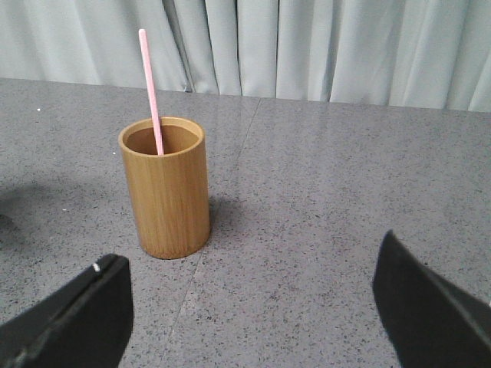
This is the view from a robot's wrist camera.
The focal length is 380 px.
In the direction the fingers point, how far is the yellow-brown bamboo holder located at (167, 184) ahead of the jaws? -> 225 millimetres.
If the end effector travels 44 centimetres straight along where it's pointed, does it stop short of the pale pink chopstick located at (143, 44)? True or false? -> False.
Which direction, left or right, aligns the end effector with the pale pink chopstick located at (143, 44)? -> Left.
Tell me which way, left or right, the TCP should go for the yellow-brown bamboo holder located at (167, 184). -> Left.
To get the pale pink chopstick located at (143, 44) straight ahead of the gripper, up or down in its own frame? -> Up.
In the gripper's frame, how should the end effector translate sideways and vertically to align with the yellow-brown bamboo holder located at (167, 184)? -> Left: 74 millimetres and down: 59 millimetres.
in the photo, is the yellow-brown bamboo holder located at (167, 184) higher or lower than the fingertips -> Higher.
